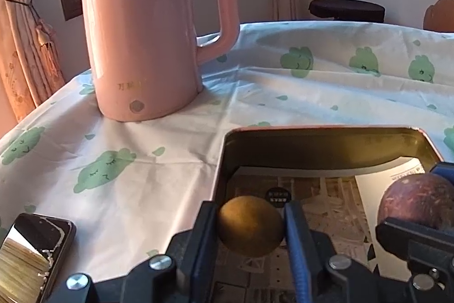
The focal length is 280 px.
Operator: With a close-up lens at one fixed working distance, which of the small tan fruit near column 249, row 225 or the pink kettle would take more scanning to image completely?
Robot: the pink kettle
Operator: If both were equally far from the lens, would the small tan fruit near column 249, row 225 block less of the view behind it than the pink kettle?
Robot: yes
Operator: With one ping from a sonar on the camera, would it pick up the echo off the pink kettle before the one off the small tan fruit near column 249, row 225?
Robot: no
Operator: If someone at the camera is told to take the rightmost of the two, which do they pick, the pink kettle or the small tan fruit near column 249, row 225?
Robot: the small tan fruit
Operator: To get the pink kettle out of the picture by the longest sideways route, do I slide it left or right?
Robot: right
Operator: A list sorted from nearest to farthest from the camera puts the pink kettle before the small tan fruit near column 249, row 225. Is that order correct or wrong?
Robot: wrong
